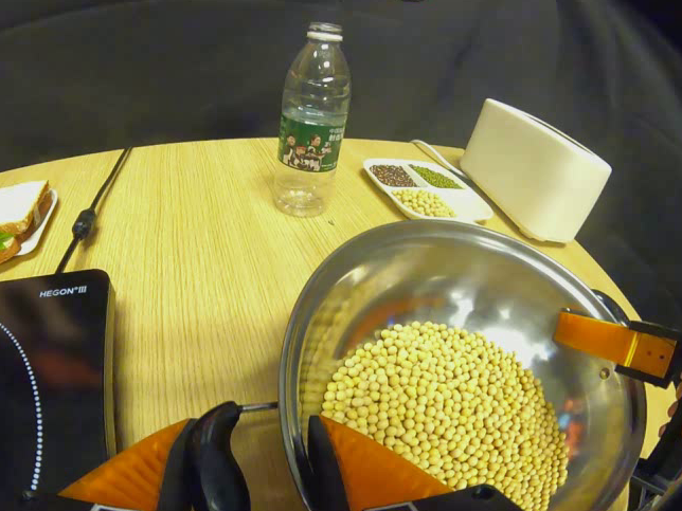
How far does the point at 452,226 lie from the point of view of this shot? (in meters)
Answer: Roughly 0.250 meters.
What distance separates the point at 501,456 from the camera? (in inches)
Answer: I'd say 7.1 inches.
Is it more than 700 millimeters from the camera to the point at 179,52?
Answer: no
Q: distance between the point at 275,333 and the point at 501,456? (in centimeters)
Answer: My estimate is 20.1 centimeters.
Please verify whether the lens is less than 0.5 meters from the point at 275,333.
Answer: yes
